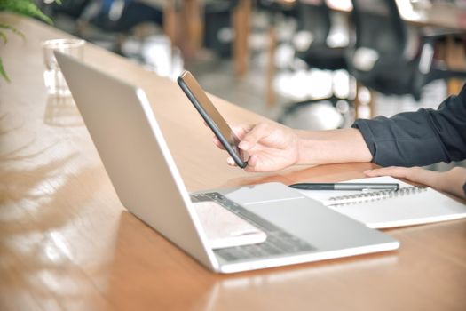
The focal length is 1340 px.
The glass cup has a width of 0.06 metres.
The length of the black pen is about 0.13 metres.
